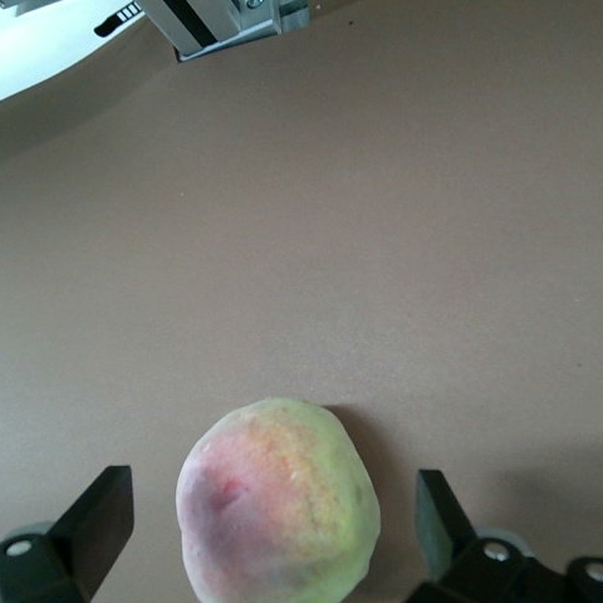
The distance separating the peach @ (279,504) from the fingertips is 1.3cm.
